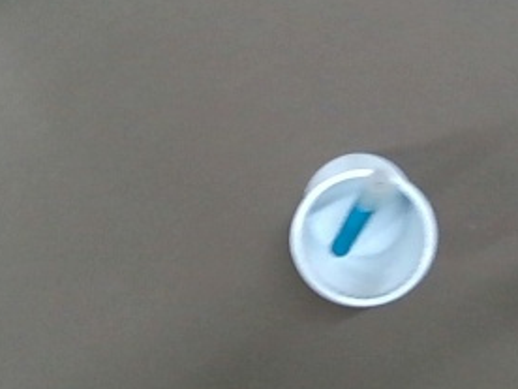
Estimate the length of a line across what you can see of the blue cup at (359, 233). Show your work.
True size ≈ 9.7 cm
Edge pixels: (309, 183), (414, 288)
Size in the image = sqrt((414 - 309)^2 + (288 - 183)^2) = 148 px
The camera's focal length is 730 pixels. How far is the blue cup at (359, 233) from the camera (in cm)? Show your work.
Distance from the camera = focal length * true size / size in the image = 730 * 9.7 / 148 = 47.8 cm
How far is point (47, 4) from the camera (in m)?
0.527
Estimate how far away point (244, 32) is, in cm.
53.4
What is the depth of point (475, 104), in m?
0.547
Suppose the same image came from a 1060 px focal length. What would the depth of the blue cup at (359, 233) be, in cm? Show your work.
Distance from the camera = focal length * true size / size in the image = 1060 * 9.7 / 148 = 69.5 cm
